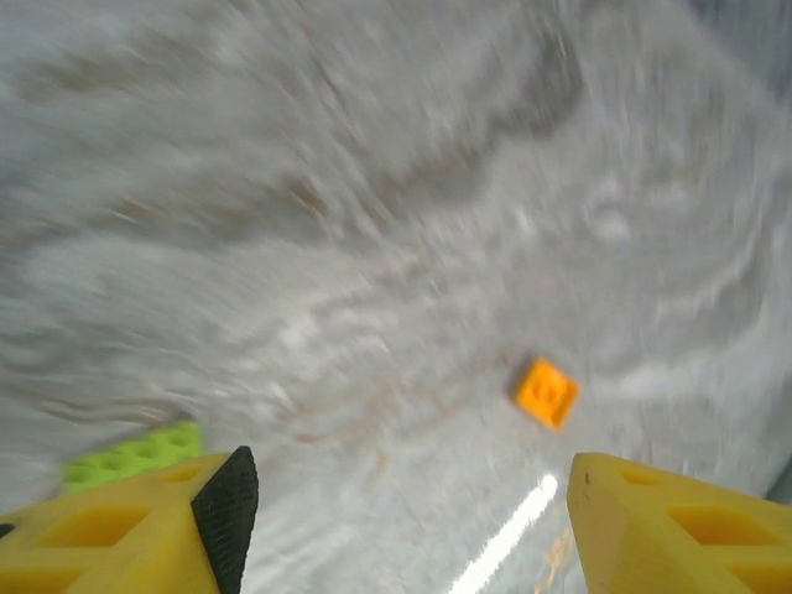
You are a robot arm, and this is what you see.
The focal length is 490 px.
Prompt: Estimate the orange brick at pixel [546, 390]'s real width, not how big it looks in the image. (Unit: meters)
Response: About 0.036 m.

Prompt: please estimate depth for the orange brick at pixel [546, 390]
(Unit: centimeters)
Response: That's 30.2 cm.

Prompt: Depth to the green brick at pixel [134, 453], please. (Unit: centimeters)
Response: 24.1 cm or so.

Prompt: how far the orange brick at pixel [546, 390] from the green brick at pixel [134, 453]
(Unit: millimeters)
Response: About 233 mm, straight-line.

